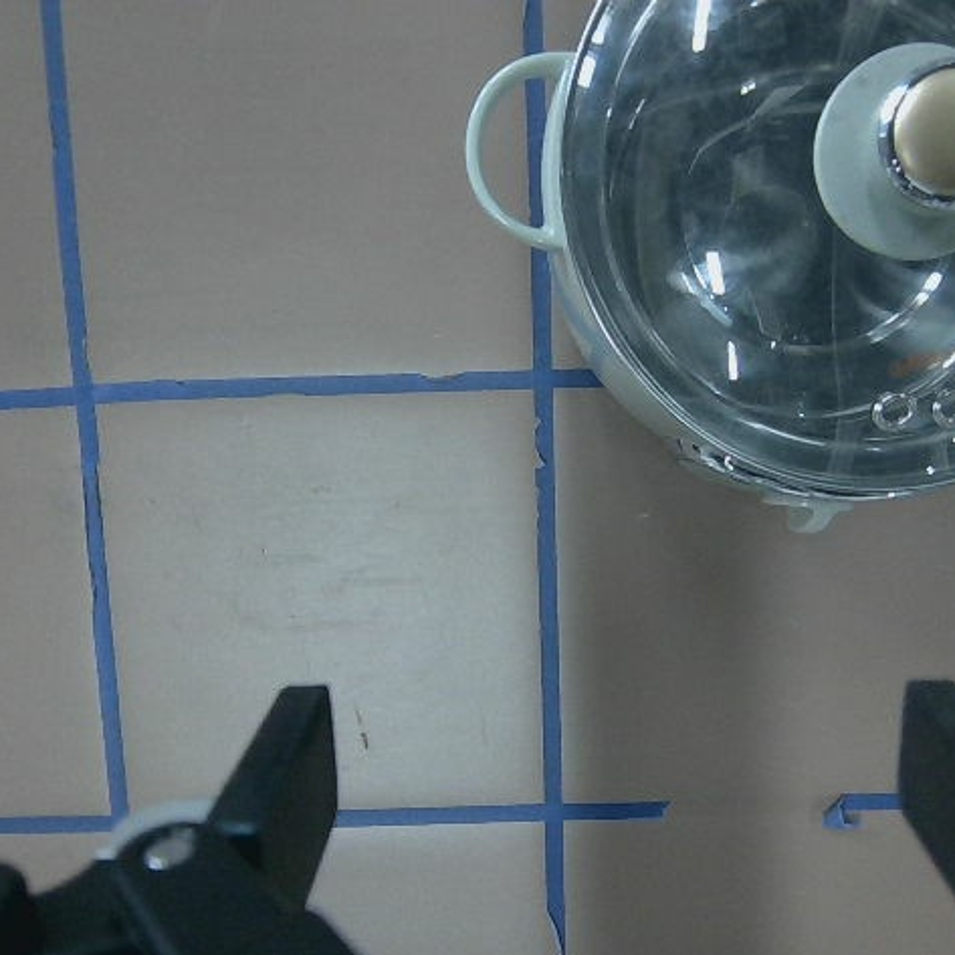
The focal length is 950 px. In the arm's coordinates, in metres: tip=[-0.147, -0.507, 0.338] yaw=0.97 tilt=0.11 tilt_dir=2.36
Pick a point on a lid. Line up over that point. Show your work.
Lid: at (875, 231)
Spot straight below the gripper: (572, 493)
Error right in the picture ≈ 0.095 m
Error up in the picture ≈ 0.104 m
Picture right, in the arm's axes = (cos(yaw), sin(yaw)) = (cos(0.97), sin(0.97)) = (0.565, 0.825)
Picture up, in the arm's axes = (-sin(yaw), cos(yaw)) = (-0.825, 0.565)
Move = error right × picture right + error up × picture up = 0.095 × (0.565, 0.825) + 0.104 × (-0.825, 0.565) = (-0.032, 0.137) m
New position = tip + move = (-0.147, -0.507) + (-0.032, 0.137) = (-0.179, -0.370) m
Length of the move = √((-0.032)² + 0.137²) = 0.141 m
Lined up to begin with (within 0.02 m)? 0.141 ≥ 0.02, so no
